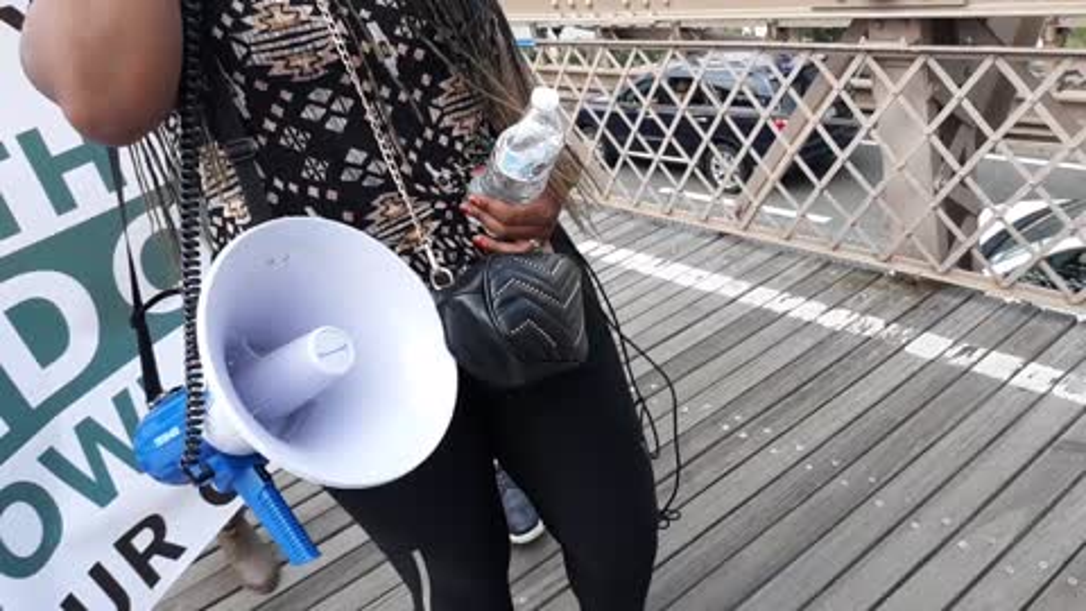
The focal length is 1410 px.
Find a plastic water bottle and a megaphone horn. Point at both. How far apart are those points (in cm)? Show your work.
Plastic water bottle: pixel (526, 152), depth ≈ 161.2 cm
Megaphone horn: pixel (313, 367), depth ≈ 154.0 cm
Offset in the image plane ≈ 33.6 cm
Depth offset = 161.2 - 154.0 = 7.2 cm
Straight-line distance = √(offset in the image plane² + depth offset²) = √(33.6² + 7.2²) = 34.4 cm
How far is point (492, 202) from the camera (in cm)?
165.7
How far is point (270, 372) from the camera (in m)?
1.54
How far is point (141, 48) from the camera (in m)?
1.50
